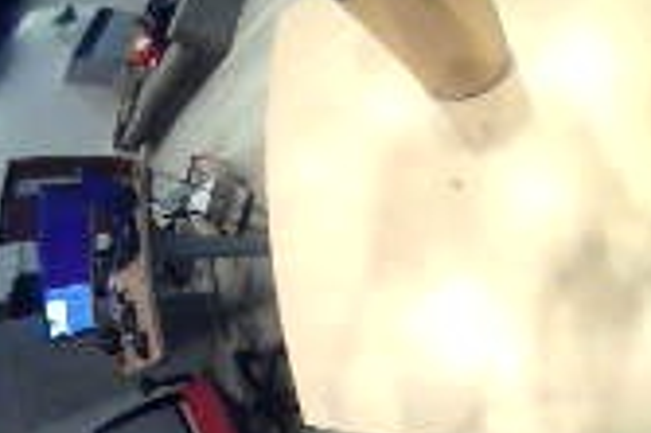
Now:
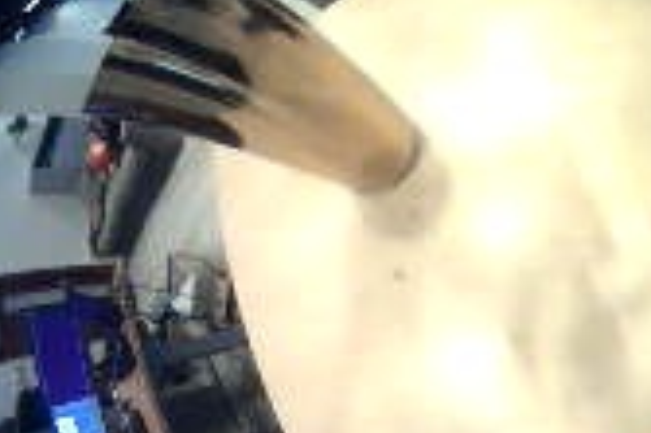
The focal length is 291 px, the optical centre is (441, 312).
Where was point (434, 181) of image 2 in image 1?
[514, 101]
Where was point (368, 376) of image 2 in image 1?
[391, 287]
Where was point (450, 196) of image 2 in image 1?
[523, 121]
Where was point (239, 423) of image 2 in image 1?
[229, 334]
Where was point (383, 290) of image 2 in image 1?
[435, 196]
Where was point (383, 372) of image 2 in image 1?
[409, 286]
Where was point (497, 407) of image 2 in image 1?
[520, 344]
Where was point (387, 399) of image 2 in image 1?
[406, 315]
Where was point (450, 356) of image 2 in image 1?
[485, 282]
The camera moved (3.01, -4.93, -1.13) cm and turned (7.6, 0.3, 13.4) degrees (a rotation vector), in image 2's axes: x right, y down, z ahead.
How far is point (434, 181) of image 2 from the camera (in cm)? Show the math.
Same point in image 1: (514, 101)
Lens distortion: too large to triangulate
Estimated depth: about 29.3 cm
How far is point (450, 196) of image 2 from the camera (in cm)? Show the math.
Same point in image 1: (523, 121)
Lens distortion: too large to triangulate
Estimated depth: about 28.9 cm
